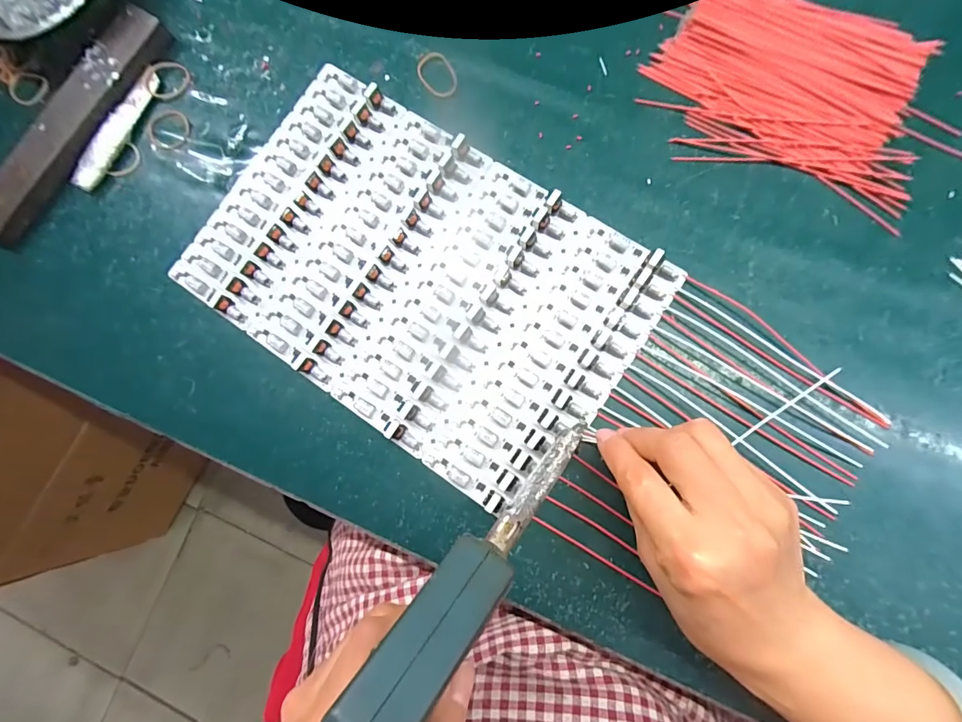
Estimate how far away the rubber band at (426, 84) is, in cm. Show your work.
Edges: (438, 52), (438, 98)
Physical span ≈ 3.3 cm
Apparent span = 98 - 52 = 46 px
Focal length ≈ 440 px
Distance = focal length × physical span / apparent span = 440 × 3.3 / 46 = 31.6 cm
